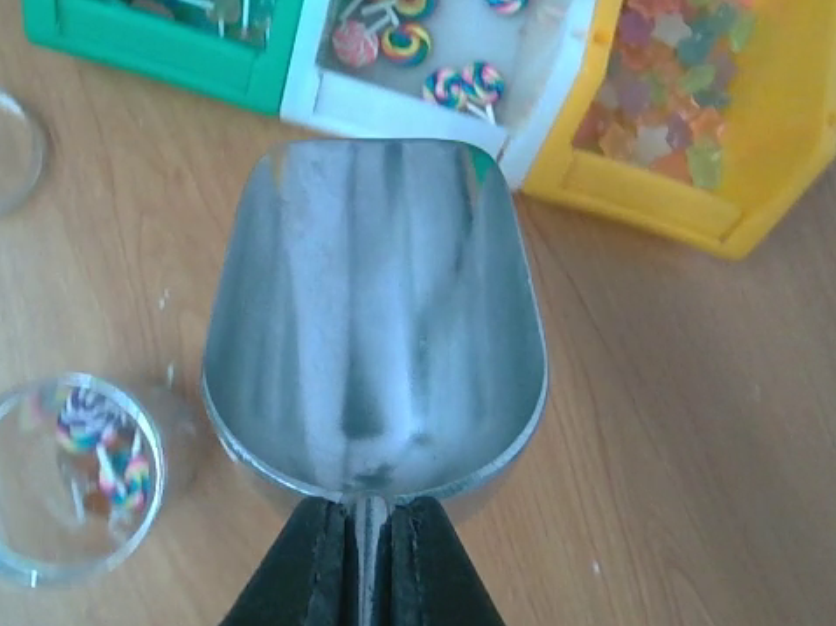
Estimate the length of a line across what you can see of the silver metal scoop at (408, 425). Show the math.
Physical span ≈ 4.7 cm
Edge pixels: (215, 425), (536, 425)
Apparent span = 536 − 215 = 321 px
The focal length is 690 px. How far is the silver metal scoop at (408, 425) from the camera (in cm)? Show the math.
Distance = focal length × physical span ÷ apparent span = 690 × 4.7 ÷ 321 = 10.1 cm
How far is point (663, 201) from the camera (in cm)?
32.8
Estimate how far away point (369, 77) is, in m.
0.355
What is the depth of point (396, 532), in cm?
8.1
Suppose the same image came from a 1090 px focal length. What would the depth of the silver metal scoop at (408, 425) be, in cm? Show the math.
Distance = focal length × physical span ÷ apparent span = 1090 × 4.7 ÷ 321 = 16.0 cm
